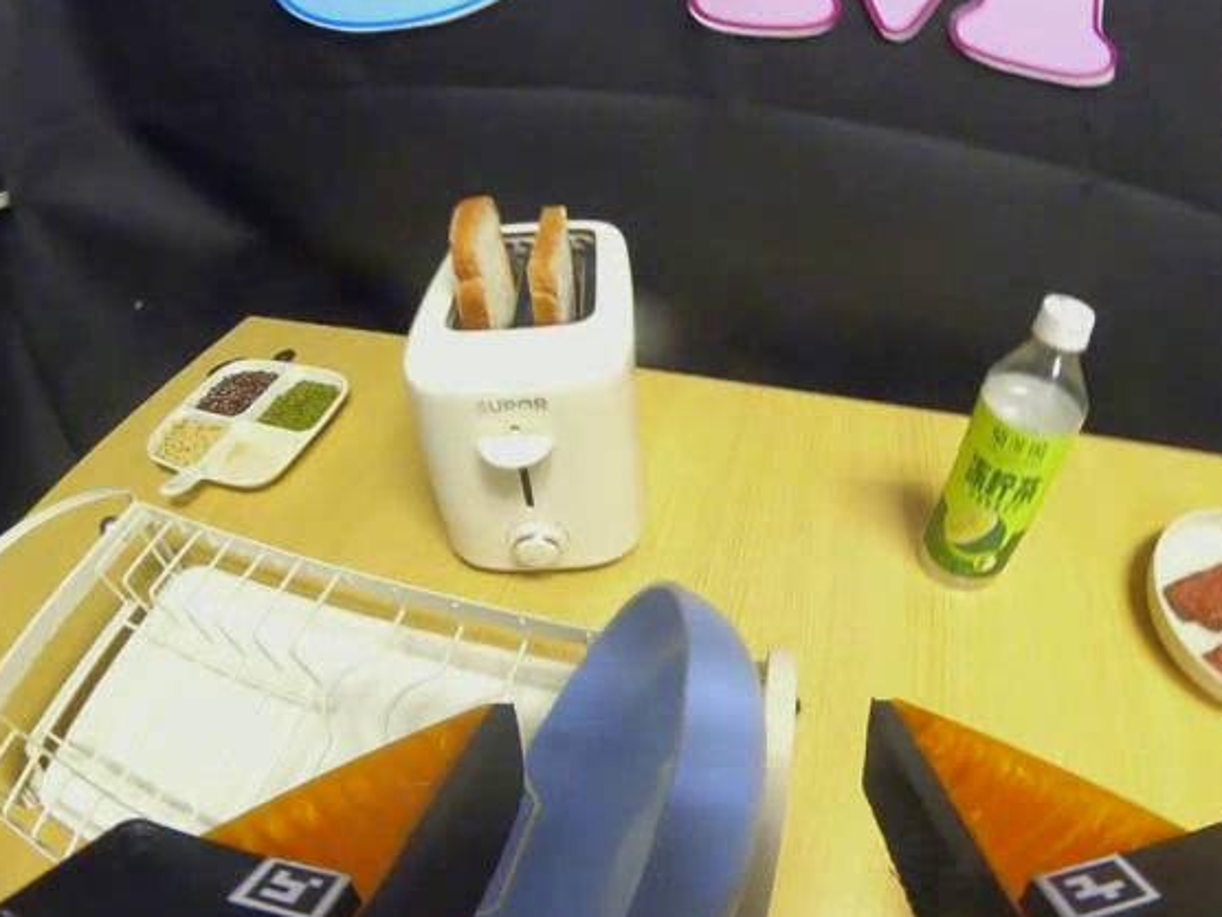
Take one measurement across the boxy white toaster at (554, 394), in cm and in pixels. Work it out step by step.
Real size ~ 11.2 cm
Edge pixels: (408, 402), (637, 391)
Apparent size = sqrt((637 - 408)**2 + (402 - 391)**2) = 229 px
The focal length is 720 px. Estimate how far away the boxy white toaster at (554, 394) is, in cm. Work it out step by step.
Distance = focal length * real size / apparent size = 720 * 11.2 / 229 = 35.2 cm
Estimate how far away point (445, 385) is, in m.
0.322
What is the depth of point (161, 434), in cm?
46.6
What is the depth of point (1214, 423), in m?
0.676
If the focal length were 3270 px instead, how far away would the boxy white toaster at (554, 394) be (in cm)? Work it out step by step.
Distance = focal length * real size / apparent size = 3270 * 11.2 / 229 = 159.9 cm
